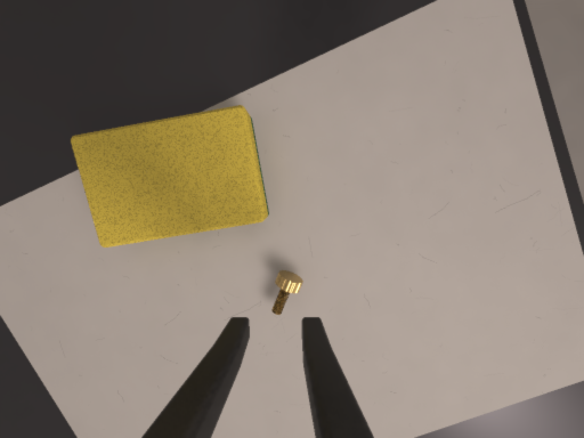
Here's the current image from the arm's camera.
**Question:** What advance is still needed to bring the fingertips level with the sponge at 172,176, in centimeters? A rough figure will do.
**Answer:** 4 centimeters.

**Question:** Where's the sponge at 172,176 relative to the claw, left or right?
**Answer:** Left.

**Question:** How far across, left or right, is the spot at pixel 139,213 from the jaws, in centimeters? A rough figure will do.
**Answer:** Left 9 centimeters.

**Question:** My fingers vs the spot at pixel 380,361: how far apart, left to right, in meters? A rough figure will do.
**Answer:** Right 0.08 meters.

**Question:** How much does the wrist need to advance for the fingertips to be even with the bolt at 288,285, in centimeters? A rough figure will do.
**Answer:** 5 centimeters.

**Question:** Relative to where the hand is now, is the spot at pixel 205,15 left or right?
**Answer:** Left.

